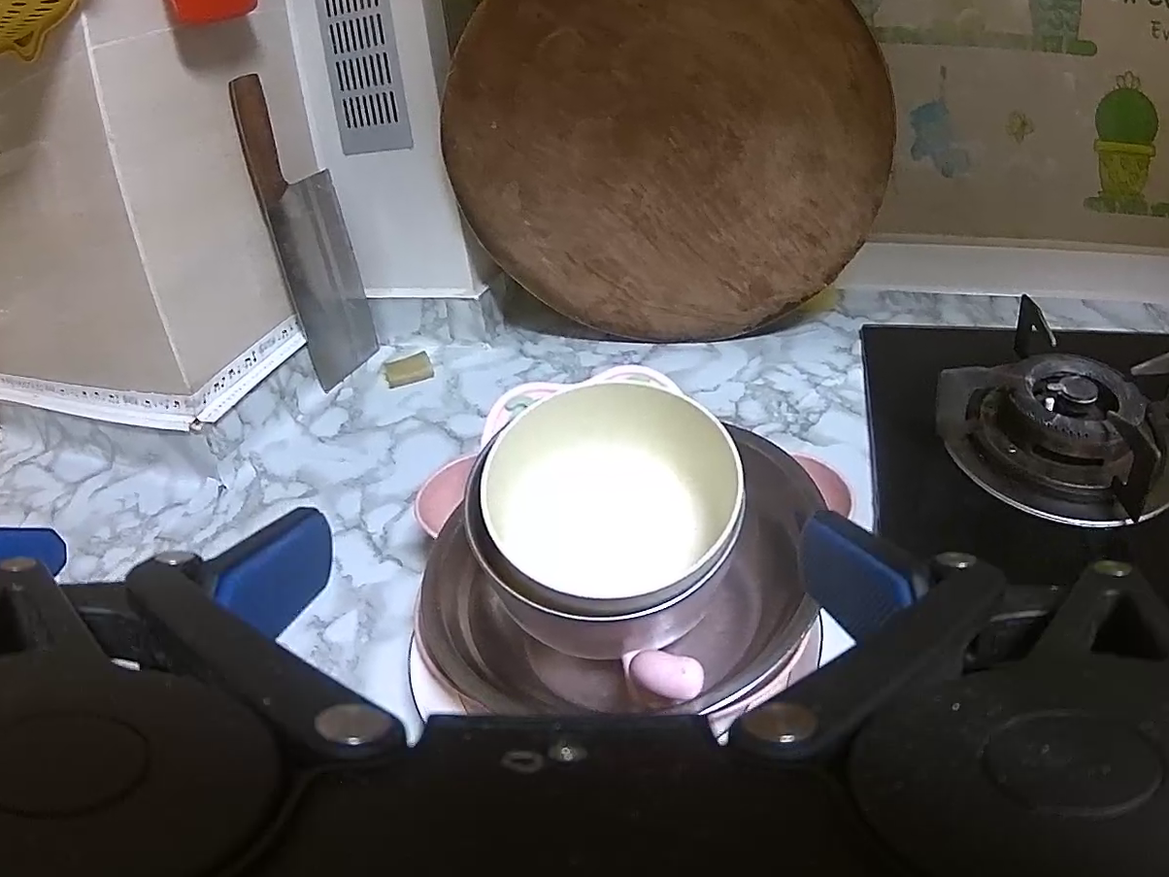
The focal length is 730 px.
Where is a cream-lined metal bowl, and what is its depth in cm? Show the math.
Position in the image: (612, 488)
Opposite edges: (479, 508), (743, 490)
Apparent size = √((743 - 479)² + (508 - 490)²) = 265 px
Real size ≈ 10.9 cm
Depth = focal length × real size / apparent size = 730 × 10.9 / 265 = 30.0 cm
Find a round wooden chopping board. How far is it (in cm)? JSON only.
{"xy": [668, 128], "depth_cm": 55.3}
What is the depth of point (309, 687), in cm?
6.1
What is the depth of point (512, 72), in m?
0.550
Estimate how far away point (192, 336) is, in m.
0.518
